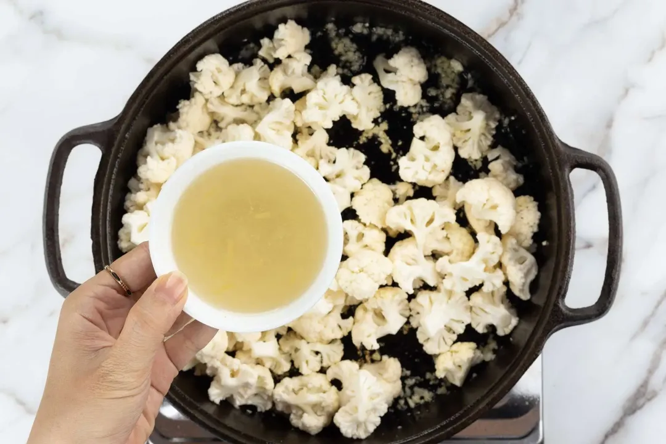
the cauliflower floret at pixel (419, 218), width
[A] 6.9 centimeters
[B] 4.2 centimeters
[C] 2.6 centimeters
-> B
What depth would a depth sensor at the camera report for the pot handle at pixel (613, 240)?
[A] 49.5 centimeters
[B] 13.6 centimeters
[C] 7.2 centimeters
[D] 26.0 centimeters
-> A
Could you tell me whether the white ramekin at pixel (167, 221) would fit into a gap 7 centimeters wide?
[A] No
[B] Yes
-> A
How wide does the ramekin of broth at pixel (247, 235) measure?
[A] 4.8 centimeters
[B] 10.2 centimeters
-> B
Is the white cauliflower at pixel (364, 395) more than 2 centimeters wide, edge to edge?
[A] Yes
[B] No
-> A
Tell me how far it is between the pot handle at pixel (613, 240) and the white ramekin at pixel (167, 221).
[A] 80.4 centimeters
[B] 44.4 centimeters
[C] 24.5 centimeters
-> C
